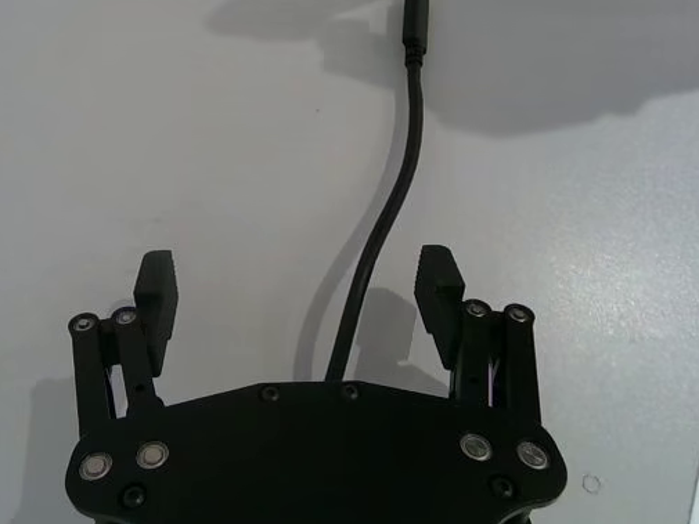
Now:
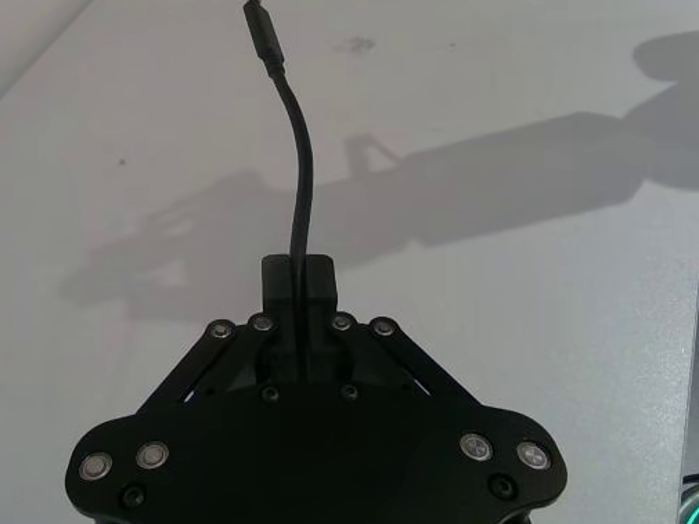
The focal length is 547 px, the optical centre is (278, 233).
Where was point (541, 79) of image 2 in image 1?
out of view
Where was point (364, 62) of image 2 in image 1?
out of view
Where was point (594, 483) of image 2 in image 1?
[589, 356]
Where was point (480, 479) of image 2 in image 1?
on the gripper
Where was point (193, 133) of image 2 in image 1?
out of view
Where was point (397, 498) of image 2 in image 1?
on the gripper
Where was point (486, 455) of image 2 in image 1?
on the gripper
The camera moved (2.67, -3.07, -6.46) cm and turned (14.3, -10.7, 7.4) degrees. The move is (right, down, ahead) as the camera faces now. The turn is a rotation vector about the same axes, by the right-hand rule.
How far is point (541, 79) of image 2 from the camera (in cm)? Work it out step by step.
Same point in image 1: out of view, so can't triangulate
Estimated depth ≈ 35.9 cm
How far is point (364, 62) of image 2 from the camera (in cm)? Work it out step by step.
Same point in image 1: out of view, so can't triangulate
Estimated depth ≈ 41.5 cm
